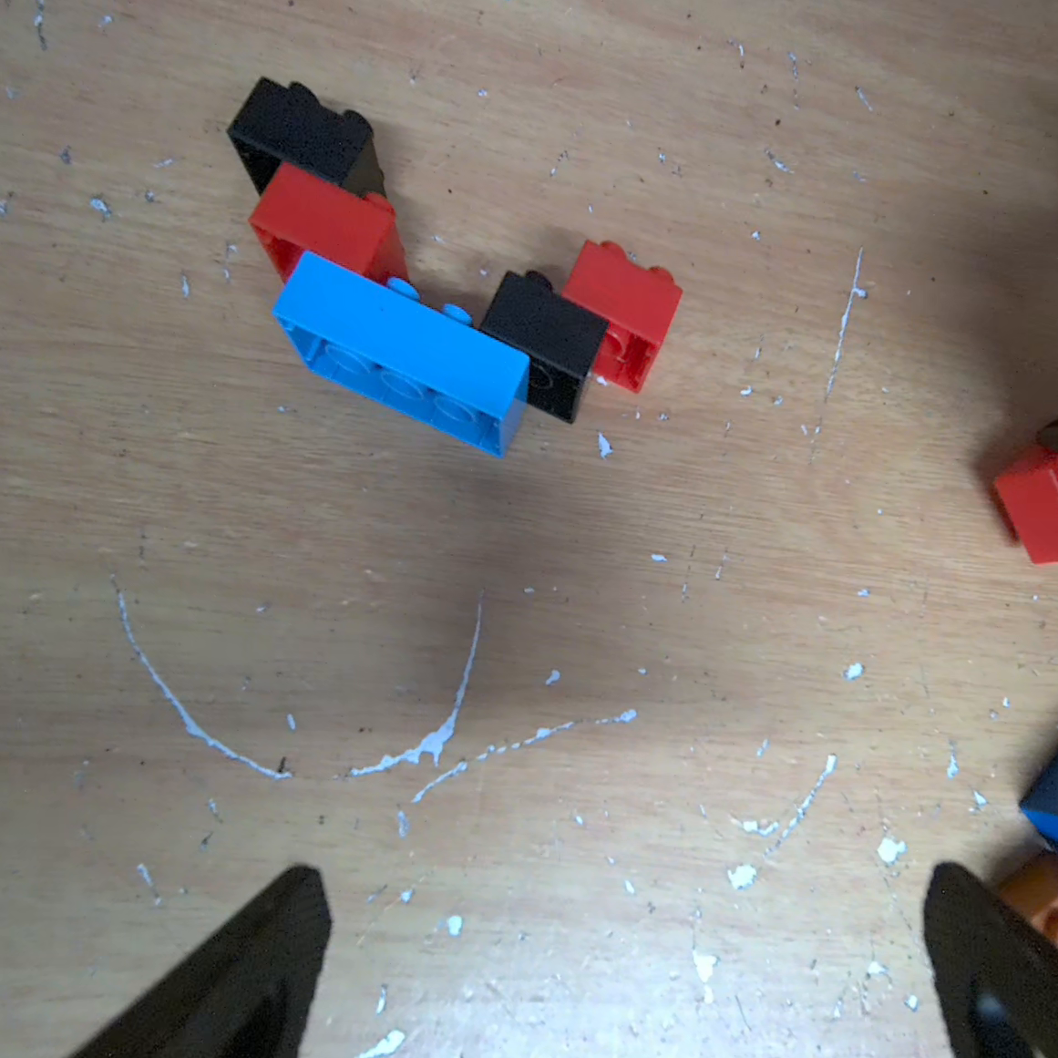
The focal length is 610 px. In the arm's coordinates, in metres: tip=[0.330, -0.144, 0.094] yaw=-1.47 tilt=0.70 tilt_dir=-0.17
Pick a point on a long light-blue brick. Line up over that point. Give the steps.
Long light-blue brick: pixel (393, 359)
Spot straight below the gripper: (546, 795)
Gap right in the image ≈ -0.044 m
Gap up in the image ≈ 0.107 m
Image right, in the arm's axes = (cos(yaw), sin(yaw)) = (cos(-1.47), sin(-1.47)) = (0.101, -0.995)
Image up, in the arm's axes = (-sin(yaw), cos(yaw)) = (0.995, 0.101)
Move = gap right · image right + gap up · image up = -0.044 · (0.101, -0.995) + 0.107 · (0.995, 0.101) = (0.102, 0.055) m
Target = tip + move = (0.330, -0.144) + (0.102, 0.055) = (0.432, -0.089) m
Distance to move = √(0.102² + 0.055²) = 0.116 m
Lined up to begin with (within 0.02 m)? 0.116 ≥ 0.02, so no
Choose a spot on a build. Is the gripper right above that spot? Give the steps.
Build: pixel (446, 354)
Spot straight below the gripper: (546, 795)
Gap right in the image ≈ -0.031 m
Gap up in the image ≈ 0.110 m
Image right, in the arm's axes = (cos(yaw), sin(yaw)) = (cos(-1.47), sin(-1.47)) = (0.101, -0.995)
Image up, in the arm's axes = (-sin(yaw), cos(yaw)) = (0.995, 0.101)
Move = gap right · image right + gap up · image up = -0.031 · (0.101, -0.995) + 0.110 · (0.995, 0.101) = (0.106, 0.042) m
Target = tip + move = (0.330, -0.144) + (0.106, 0.042) = (0.436, -0.102) m
Distance to move = √(0.106² + 0.042²) = 0.114 m
Lined up (within 0.02 m)? 0.114 ≥ 0.02, so no
